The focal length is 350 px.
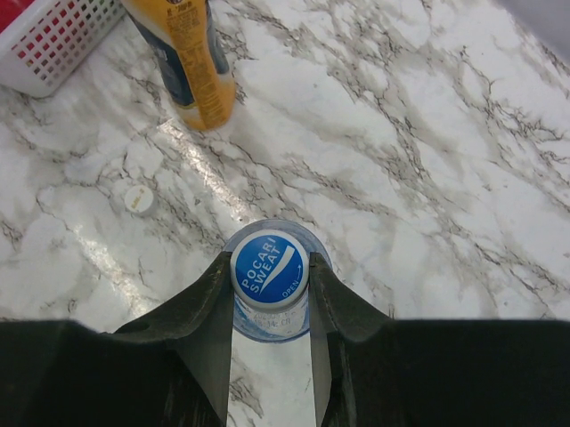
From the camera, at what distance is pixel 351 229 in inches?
13.70

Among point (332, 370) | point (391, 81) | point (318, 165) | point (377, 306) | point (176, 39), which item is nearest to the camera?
point (332, 370)

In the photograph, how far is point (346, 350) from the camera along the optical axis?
0.052 metres

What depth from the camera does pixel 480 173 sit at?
0.366 meters

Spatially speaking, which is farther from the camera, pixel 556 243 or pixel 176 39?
pixel 556 243

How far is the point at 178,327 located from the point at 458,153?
371mm

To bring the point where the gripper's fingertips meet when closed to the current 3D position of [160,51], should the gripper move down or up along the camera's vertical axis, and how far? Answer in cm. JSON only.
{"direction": "up", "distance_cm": 13.8}

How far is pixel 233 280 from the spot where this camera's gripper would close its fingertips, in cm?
2.5

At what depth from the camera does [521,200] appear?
0.360 metres

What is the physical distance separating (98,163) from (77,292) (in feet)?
0.428

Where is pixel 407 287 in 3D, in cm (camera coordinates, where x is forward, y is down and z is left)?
(33.6, 7.0, -11.6)

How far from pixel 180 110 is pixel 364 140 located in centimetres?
18.8

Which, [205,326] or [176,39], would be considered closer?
[205,326]

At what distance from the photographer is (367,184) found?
0.359 m

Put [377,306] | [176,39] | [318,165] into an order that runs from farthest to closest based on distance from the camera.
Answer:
[318,165] → [377,306] → [176,39]

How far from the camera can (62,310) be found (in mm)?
324

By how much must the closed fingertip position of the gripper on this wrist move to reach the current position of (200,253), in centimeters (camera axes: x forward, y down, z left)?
(19.0, 1.8, 7.8)

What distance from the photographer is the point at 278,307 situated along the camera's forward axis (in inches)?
5.07

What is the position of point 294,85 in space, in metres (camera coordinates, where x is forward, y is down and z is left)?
(0.384, -0.143, -0.008)

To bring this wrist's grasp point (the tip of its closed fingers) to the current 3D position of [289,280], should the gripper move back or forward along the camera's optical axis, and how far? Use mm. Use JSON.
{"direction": "back", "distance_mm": 20}

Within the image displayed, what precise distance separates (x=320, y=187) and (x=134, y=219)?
7.40 inches

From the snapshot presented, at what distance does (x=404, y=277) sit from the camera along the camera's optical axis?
339mm

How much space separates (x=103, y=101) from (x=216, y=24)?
0.155m

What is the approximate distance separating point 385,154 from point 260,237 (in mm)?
267

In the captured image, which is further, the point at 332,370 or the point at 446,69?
the point at 446,69

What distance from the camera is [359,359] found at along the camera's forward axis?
46 mm

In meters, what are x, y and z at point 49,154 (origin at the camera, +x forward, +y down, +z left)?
(0.359, -0.063, 0.247)
